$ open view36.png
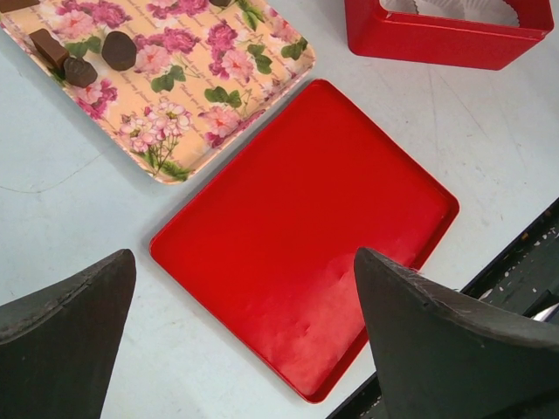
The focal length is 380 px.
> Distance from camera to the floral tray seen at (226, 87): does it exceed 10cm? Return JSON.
{"value": true}
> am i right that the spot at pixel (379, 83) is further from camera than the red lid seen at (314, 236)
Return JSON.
{"value": true}
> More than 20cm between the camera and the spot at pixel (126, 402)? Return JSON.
{"value": true}
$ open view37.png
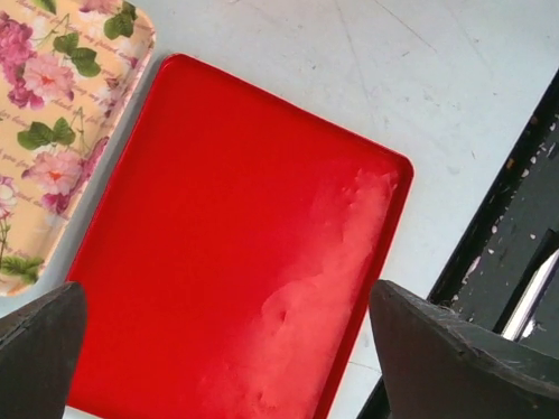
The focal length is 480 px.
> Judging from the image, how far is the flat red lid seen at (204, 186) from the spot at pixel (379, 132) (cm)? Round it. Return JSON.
{"value_cm": 14}
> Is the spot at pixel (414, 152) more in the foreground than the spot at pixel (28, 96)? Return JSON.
{"value": false}
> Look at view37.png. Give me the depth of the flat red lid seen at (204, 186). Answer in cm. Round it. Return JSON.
{"value_cm": 34}
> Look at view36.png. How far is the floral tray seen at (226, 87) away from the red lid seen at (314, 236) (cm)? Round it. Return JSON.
{"value_cm": 17}
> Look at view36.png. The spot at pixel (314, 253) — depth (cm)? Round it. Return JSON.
{"value_cm": 36}
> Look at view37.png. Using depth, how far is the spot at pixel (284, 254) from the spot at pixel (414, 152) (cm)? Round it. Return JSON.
{"value_cm": 13}
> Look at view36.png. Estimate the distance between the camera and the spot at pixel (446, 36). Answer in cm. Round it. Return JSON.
{"value_cm": 39}
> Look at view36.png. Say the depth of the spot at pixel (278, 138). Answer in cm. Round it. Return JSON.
{"value_cm": 37}
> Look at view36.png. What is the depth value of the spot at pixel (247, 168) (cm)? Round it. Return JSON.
{"value_cm": 36}
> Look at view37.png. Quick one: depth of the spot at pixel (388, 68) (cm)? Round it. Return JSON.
{"value_cm": 39}
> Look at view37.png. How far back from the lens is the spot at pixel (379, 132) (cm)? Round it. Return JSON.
{"value_cm": 38}
